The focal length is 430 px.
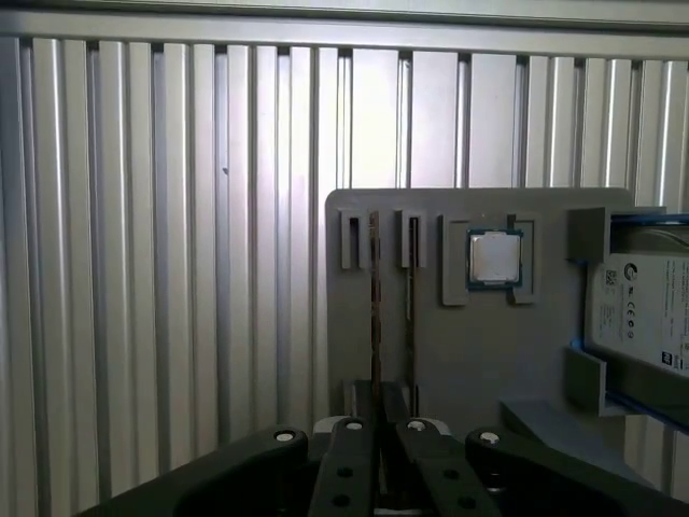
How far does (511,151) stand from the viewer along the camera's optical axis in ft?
0.919

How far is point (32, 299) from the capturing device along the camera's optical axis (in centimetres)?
27.1

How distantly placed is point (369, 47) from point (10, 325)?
293 millimetres

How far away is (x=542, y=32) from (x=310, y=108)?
0.528 ft

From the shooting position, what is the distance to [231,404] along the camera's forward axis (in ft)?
0.925

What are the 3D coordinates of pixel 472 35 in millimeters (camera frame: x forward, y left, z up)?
(275, -83, 149)

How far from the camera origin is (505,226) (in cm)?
27.5

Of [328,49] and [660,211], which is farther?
[328,49]

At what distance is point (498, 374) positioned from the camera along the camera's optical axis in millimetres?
283

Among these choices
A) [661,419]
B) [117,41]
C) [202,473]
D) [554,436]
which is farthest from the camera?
[117,41]

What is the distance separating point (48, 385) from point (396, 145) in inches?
10.84

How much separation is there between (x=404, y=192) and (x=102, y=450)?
262mm

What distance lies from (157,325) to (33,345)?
0.082 metres

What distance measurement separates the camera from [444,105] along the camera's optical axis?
0.276 metres

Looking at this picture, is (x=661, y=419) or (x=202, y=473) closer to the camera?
(x=202, y=473)

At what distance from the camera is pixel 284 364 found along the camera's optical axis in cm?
28.2

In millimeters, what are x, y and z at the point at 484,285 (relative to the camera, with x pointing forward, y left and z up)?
(268, -88, -14)

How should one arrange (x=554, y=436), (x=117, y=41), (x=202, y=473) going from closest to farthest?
(x=202, y=473) → (x=554, y=436) → (x=117, y=41)

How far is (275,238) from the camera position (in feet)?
0.906

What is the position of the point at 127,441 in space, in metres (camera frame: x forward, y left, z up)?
(0.280, 0.145, -0.118)

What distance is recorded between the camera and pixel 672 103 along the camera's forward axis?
0.285 meters

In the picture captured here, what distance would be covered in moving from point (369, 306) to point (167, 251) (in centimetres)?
13.5

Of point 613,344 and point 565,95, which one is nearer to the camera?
point 613,344
